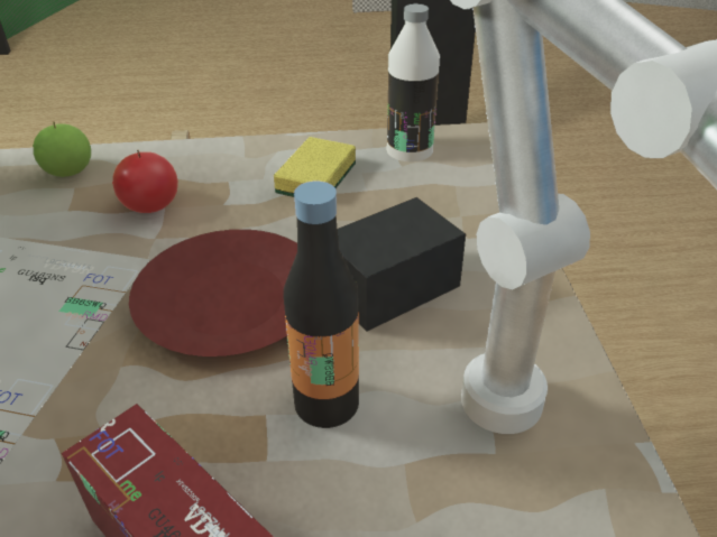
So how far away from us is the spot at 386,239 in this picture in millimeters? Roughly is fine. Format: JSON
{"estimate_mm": 714}

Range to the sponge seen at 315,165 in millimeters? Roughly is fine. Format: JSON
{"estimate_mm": 914}

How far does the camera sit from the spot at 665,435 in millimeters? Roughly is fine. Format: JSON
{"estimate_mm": 1568}

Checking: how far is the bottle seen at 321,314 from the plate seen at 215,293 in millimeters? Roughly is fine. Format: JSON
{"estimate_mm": 257}

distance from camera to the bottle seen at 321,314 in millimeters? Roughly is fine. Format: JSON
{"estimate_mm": 534}

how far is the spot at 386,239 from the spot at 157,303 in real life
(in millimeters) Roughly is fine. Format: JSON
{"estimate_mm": 251}

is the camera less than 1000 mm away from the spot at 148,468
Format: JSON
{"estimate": true}

